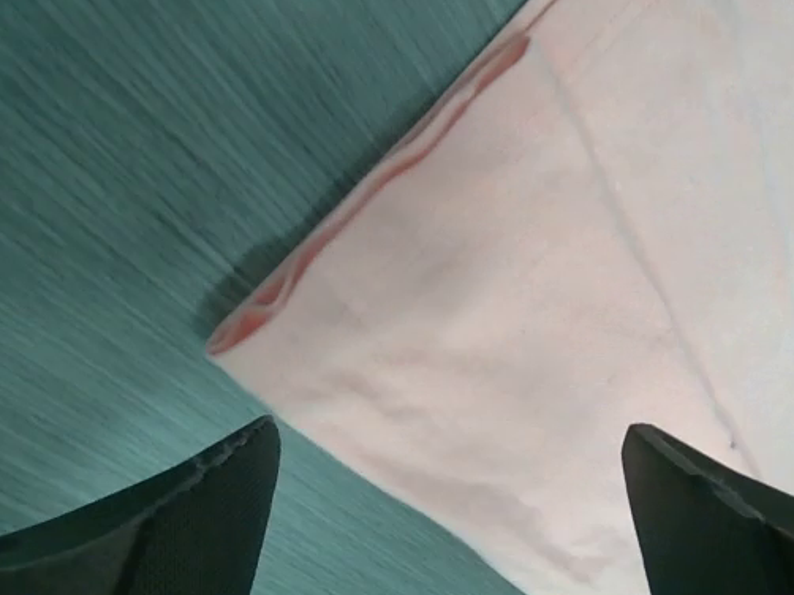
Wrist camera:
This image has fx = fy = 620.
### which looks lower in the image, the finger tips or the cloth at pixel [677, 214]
The finger tips

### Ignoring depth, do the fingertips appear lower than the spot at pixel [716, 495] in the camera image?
No

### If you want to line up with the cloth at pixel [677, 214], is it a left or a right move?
Right

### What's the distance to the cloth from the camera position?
0.251 m

